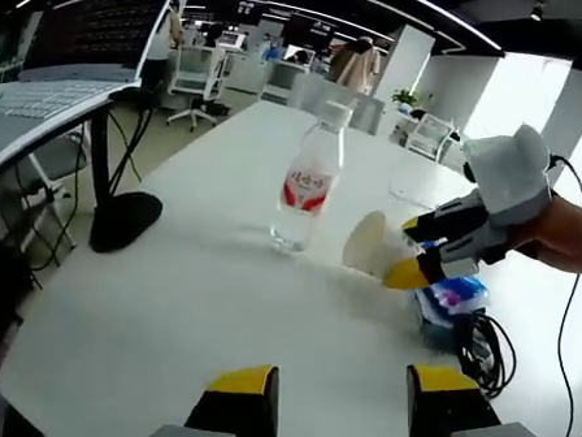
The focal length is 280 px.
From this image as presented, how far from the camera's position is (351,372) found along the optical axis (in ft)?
0.682

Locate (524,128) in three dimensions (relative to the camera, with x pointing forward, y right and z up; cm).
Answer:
(14.7, 17.4, 7.8)

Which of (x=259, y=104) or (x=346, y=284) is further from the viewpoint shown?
(x=259, y=104)

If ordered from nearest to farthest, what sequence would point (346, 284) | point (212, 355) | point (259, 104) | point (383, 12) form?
point (212, 355), point (346, 284), point (259, 104), point (383, 12)

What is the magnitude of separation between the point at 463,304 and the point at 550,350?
0.248m

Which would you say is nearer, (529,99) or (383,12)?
(529,99)

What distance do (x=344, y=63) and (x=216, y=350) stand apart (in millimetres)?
2859

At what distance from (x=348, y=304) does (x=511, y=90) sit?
467.0cm

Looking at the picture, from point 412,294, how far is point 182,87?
9.802ft

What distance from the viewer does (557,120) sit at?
1.918m

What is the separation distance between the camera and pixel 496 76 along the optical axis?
3.244 m

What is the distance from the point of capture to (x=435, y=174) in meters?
0.902

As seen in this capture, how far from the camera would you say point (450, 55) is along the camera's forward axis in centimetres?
476.1

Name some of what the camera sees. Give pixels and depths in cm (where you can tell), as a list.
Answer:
- cup (365, 243): 25.8 cm
- table (179, 315): 21.7 cm
- bottle (305, 178): 26.9 cm
- coiled black cable (481, 347)
- packet (446, 302): 28.7 cm

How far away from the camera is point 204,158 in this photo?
482mm

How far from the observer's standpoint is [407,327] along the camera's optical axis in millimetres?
267

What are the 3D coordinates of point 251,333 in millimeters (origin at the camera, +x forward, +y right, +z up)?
(222, -37, -98)

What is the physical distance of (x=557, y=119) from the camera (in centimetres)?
191.7
